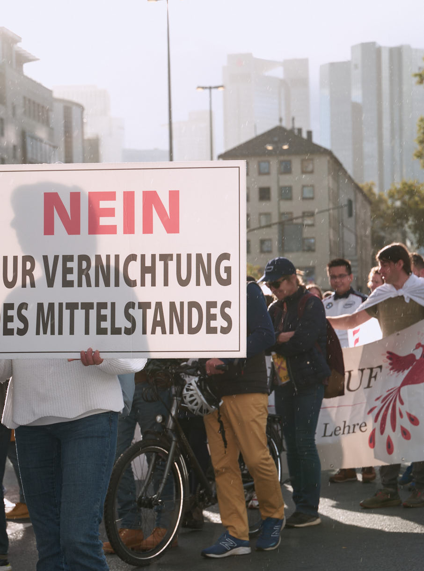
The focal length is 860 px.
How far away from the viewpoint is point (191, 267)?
3.28m

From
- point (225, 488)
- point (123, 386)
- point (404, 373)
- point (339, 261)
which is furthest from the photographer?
point (339, 261)

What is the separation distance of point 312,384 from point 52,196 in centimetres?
349

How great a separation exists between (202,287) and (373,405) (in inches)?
166

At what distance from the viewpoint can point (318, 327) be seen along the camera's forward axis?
20.8ft

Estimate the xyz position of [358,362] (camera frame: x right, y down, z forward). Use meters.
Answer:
(1.23, 0.64, 7.20)

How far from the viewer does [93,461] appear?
10.9ft

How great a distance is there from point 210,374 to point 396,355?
224cm

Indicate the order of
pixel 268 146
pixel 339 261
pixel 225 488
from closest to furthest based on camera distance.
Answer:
pixel 225 488, pixel 339 261, pixel 268 146

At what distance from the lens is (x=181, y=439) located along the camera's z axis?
18.4 feet

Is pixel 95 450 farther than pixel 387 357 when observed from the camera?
No

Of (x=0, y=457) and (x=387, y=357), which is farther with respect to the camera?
(x=387, y=357)

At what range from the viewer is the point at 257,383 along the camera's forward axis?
5.53 meters

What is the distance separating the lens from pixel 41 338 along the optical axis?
323 centimetres

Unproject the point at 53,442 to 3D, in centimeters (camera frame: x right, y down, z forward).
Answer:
(-64, 64, 347)

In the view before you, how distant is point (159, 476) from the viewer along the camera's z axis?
5.38 metres

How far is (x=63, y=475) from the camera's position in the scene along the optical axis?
333 centimetres

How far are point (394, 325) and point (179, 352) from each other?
414 cm

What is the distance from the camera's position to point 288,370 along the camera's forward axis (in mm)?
6410

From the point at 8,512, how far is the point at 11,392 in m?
3.65

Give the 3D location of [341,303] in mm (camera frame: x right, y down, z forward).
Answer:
(1407, 201, 9305)

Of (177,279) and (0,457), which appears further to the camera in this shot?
(0,457)

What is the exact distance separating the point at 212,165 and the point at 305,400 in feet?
11.3
